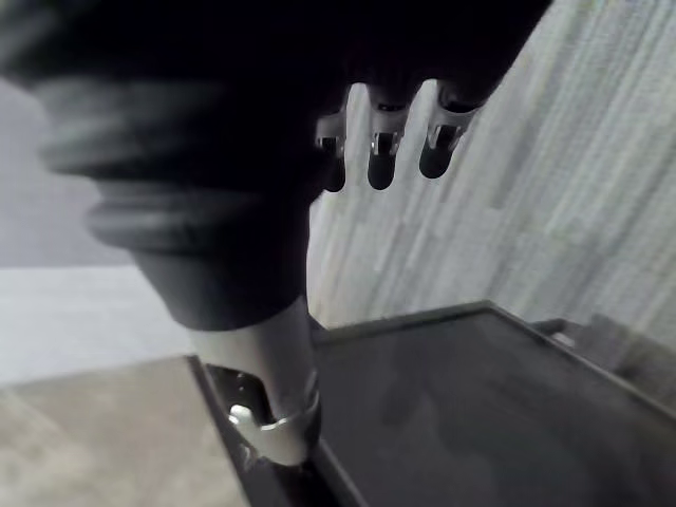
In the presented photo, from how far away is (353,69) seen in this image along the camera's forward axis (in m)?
0.066

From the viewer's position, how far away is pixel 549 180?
0.616 metres

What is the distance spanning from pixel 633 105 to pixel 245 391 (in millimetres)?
746

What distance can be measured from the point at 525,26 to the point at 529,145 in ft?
2.271

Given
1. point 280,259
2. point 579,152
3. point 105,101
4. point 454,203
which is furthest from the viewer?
point 454,203

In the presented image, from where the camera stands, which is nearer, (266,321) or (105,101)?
(105,101)

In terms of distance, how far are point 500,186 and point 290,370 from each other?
74.3 centimetres

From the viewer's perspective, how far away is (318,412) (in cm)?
9.5

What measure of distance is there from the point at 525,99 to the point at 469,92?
27.76 inches

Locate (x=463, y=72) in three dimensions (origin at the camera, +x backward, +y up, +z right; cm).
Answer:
(-8.2, 5.0, 3.5)

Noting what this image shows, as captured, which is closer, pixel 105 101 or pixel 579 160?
pixel 105 101

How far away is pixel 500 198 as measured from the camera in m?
0.690

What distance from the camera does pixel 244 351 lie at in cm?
7.2

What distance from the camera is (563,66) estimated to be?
58.2 centimetres

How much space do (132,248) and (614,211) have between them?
2.368 ft

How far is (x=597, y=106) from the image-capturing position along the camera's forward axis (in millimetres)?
551

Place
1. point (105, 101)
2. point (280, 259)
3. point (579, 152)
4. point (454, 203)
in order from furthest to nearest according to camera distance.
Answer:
point (454, 203) > point (579, 152) > point (280, 259) > point (105, 101)

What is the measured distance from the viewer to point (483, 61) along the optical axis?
0.258 feet

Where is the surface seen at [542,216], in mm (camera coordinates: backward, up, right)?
(-631, 97, 425)

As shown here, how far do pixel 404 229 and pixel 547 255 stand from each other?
33.3 cm

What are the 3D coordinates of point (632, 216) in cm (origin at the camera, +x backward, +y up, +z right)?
(-52.4, 8.2, 50.8)

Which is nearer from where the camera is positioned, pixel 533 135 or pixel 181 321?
pixel 181 321

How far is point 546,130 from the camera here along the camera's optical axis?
2.011 feet
